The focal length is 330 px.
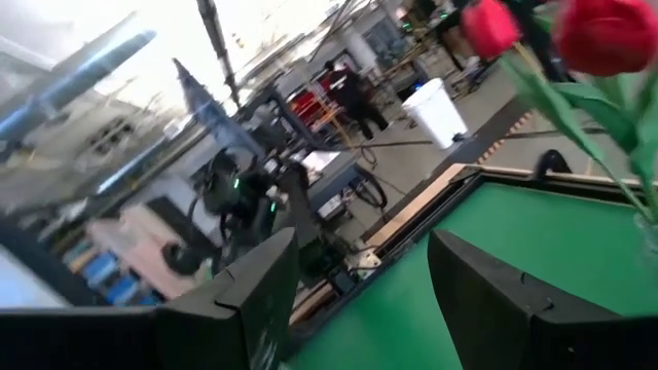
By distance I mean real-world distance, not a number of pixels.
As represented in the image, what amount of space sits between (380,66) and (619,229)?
476.4cm

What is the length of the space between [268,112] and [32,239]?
1054 mm

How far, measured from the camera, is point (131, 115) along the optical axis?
14.508 feet

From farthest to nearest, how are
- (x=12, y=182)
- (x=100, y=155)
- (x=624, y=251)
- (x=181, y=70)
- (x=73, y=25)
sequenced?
(x=100, y=155), (x=12, y=182), (x=73, y=25), (x=181, y=70), (x=624, y=251)

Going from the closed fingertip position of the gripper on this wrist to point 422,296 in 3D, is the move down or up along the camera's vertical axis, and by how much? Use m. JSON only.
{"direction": "down", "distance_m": 0.163}

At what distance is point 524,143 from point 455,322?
285.6cm

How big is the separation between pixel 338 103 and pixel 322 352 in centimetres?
444.6

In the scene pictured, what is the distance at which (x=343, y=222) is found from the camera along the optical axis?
3372 mm

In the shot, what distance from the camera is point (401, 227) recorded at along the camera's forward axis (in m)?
0.753

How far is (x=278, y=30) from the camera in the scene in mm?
4430

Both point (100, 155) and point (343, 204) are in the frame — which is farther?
point (100, 155)

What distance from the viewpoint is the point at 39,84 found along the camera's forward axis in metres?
2.818

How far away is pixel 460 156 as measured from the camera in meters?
3.105

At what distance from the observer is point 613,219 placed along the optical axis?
42.4cm

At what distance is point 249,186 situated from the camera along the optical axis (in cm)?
53.8

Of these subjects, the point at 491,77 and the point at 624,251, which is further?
the point at 491,77

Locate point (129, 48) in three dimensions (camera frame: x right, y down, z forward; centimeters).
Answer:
(-190.8, -129.1, 306.7)

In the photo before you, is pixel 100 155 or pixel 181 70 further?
pixel 100 155

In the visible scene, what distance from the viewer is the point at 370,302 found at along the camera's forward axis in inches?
24.75

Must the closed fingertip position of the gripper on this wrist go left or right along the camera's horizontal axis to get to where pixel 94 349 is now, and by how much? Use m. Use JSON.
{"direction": "left", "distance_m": 0.036}

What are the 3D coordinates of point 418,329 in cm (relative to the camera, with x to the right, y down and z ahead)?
(12.9, 21.3, 49.4)

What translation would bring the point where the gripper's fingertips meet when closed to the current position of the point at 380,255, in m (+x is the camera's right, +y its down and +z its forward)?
(0.092, 0.129, 0.603)

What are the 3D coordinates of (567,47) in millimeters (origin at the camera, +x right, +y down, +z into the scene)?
(104, -62, 146)

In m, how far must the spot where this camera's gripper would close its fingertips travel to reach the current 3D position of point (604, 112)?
0.161

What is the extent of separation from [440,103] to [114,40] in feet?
10.338

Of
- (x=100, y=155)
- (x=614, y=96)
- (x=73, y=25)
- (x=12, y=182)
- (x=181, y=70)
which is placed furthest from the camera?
(x=100, y=155)

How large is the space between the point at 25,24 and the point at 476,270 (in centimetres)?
380.6
